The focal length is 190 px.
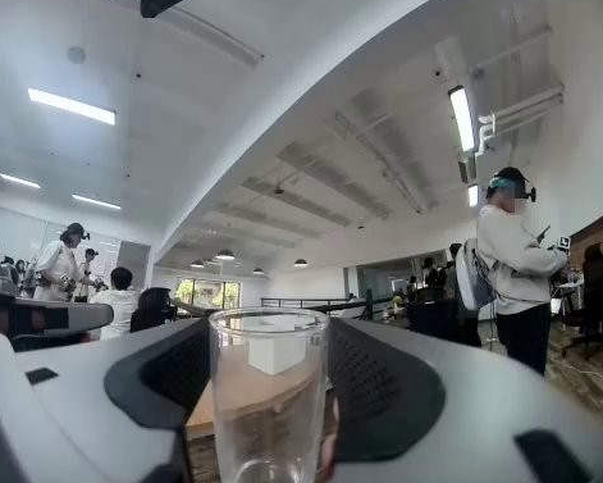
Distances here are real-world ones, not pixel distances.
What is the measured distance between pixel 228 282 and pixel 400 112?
7239mm

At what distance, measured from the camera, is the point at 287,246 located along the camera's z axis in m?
8.257

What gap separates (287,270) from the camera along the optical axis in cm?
811.5

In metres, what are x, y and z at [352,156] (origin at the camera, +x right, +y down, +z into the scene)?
(1.009, -1.591, 3.528)

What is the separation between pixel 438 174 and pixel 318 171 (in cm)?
271.6

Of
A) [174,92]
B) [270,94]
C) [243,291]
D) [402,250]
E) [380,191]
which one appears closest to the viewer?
[270,94]

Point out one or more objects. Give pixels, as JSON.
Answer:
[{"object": "upright clear glass cup", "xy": [268, 413]}]

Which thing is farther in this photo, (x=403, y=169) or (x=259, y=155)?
(x=403, y=169)

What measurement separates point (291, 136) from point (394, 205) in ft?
17.444

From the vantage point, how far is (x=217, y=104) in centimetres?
220.5

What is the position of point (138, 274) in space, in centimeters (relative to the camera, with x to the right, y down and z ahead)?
(-443.0, 100.6, 425.2)

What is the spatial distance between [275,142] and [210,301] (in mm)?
6977

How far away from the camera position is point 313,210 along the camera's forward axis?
5704mm

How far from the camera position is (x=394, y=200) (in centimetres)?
531.7

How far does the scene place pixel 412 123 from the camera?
2534 millimetres

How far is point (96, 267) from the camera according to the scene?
11.030 ft

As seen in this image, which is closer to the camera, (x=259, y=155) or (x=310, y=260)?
(x=259, y=155)

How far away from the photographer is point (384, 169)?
3488 millimetres
